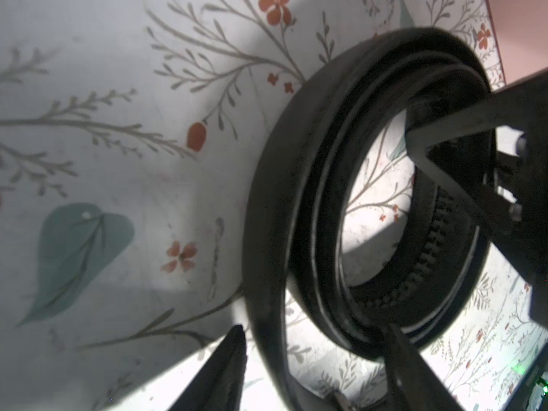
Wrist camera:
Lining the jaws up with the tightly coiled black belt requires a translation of 4 centimetres right and 8 centimetres up.
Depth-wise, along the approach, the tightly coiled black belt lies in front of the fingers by 4 centimetres.
